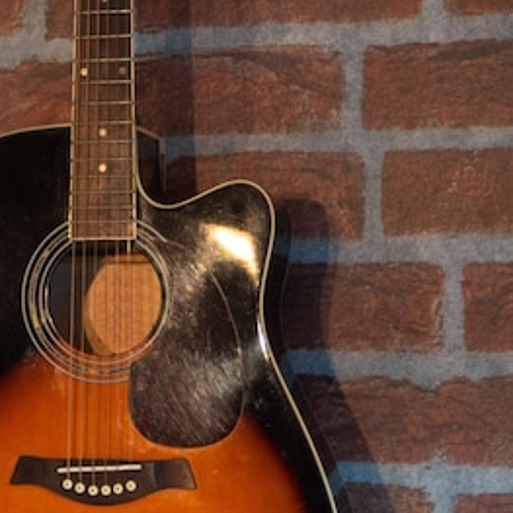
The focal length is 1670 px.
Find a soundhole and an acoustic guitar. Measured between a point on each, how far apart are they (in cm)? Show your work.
Soundhole: pixel (94, 303), depth ≈ 143.2 cm
Acoustic guitar: pixel (110, 369), depth ≈ 141.4 cm
Gap in the image plane ≈ 5.6 cm
Depth gap = 143.2 - 141.4 = 1.8 cm
Distance = sqrt(gap in the image plane^2 + depth gap^2) = sqrt(5.6^2 + 1.8^2) = 5.9 cm
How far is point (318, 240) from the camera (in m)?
1.516
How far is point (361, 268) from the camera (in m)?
1.510
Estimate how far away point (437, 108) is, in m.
1.504
